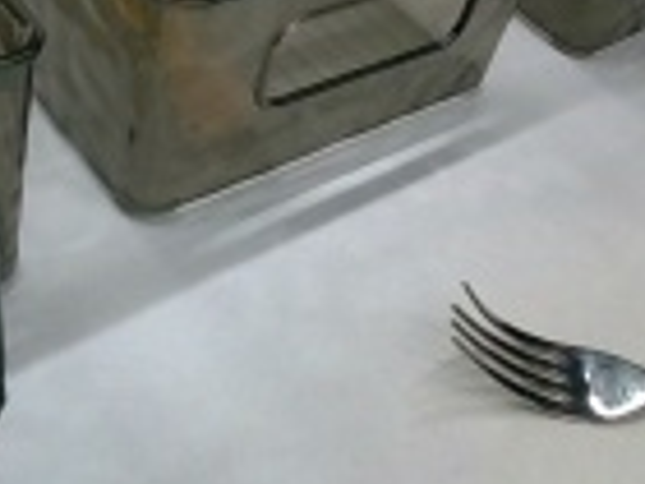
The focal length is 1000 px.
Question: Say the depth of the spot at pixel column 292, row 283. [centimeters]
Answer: ~27.7 cm

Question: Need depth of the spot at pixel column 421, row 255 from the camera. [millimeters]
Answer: ~296 mm

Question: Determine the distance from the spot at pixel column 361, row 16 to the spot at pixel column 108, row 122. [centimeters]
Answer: ~13.1 cm

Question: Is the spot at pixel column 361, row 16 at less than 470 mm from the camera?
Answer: yes

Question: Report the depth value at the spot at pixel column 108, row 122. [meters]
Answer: ~0.267 m

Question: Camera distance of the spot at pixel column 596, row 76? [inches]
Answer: ~15.0 in

